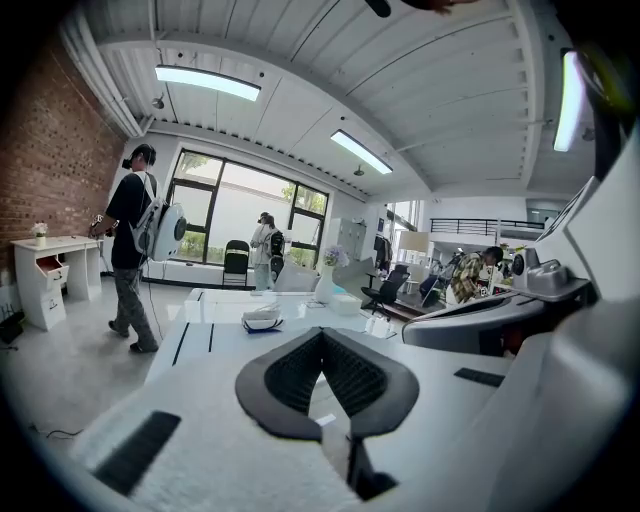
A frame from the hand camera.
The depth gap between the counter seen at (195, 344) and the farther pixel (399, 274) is 2.45 m.
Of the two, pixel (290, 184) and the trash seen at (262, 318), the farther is pixel (290, 184).
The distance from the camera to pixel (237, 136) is 2.23 m.
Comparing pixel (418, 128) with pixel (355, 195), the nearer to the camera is pixel (418, 128).
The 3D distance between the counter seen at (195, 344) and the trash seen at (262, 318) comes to 0.20 m.
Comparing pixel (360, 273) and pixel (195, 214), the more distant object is pixel (360, 273).
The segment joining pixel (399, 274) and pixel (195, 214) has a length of 4.12 m.
